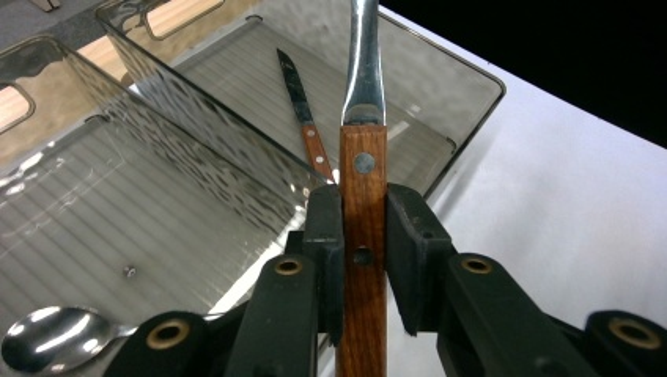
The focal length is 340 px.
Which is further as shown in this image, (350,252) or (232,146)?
(232,146)

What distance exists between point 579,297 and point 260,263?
9.42 inches

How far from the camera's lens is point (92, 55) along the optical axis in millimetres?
332

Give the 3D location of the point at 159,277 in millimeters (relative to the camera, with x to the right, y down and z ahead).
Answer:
(-115, 60, 227)

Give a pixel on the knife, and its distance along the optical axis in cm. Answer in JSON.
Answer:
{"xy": [304, 110], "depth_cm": 30.2}

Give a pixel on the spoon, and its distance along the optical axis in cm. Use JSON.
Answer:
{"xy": [55, 336], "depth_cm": 18.8}

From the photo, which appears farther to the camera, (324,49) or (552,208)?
(324,49)

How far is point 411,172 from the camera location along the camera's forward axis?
29.2cm

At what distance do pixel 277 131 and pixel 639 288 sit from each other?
12.44 inches

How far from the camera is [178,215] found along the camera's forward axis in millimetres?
249

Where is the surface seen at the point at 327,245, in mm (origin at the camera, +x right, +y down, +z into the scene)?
(-1, 12, 70)

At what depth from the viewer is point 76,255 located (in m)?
0.228

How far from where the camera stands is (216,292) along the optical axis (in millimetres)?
226

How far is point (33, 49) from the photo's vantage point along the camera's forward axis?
8.95 inches

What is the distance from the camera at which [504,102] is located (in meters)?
0.347

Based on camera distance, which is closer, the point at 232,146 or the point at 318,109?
the point at 232,146

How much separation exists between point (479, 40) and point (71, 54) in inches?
19.53

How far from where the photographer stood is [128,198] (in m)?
0.252

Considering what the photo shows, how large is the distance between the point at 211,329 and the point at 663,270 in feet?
1.184
